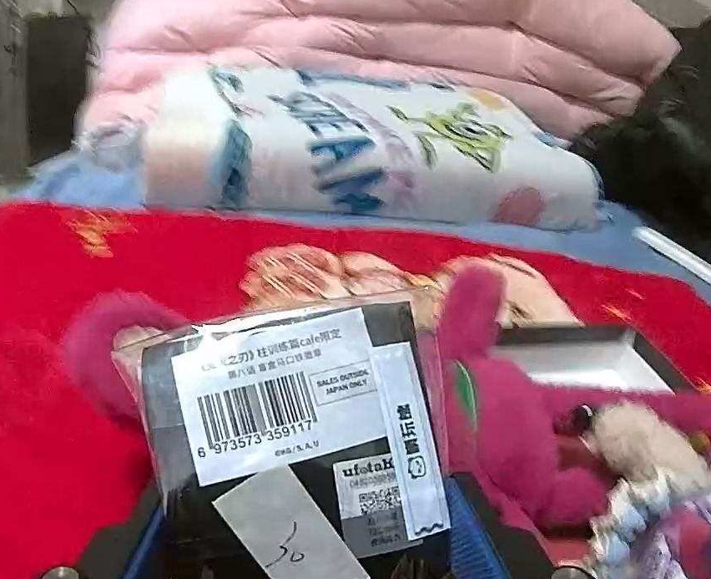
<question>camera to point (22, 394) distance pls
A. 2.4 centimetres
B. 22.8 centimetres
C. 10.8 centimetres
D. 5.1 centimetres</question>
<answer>B</answer>
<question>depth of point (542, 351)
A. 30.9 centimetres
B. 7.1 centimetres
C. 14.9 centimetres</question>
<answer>A</answer>
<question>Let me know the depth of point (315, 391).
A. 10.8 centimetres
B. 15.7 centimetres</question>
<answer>A</answer>
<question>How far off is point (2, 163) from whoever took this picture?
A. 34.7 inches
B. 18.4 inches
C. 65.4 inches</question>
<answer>A</answer>
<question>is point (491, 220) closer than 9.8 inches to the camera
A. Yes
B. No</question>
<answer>B</answer>
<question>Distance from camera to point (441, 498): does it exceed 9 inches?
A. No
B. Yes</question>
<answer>A</answer>
